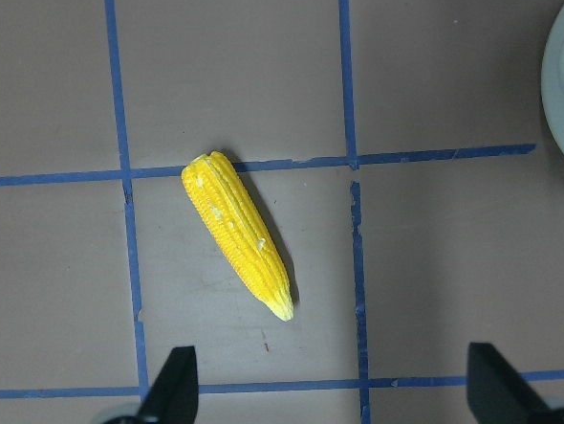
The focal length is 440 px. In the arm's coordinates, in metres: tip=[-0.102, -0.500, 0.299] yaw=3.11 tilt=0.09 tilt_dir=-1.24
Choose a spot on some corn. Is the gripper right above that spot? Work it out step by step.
Corn: pixel (216, 189)
Going straight down, the gripper lands at: (318, 243)
Gap right in the image ≈ -0.096 m
Gap up in the image ≈ 0.058 m
Image right, in the arm's axes = (cos(yaw), sin(yaw)) = (cos(3.11), sin(3.11)) = (-1.000, 0.032)
Image up, in the arm's axes = (-sin(yaw), cos(yaw)) = (-0.032, -1.000)
Move = gap right × image right + gap up × image up = -0.096 × (-1.000, 0.032) + 0.058 × (-0.032, -1.000) = (0.094, -0.061) m
New position = tip + move = (-0.102, -0.500) + (0.094, -0.061) = (-0.008, -0.561) m
Length of the move = √(0.094² + (-0.061)²) = 0.112 m
Lined up (within 0.02 m)? 0.112 ≥ 0.02, so no
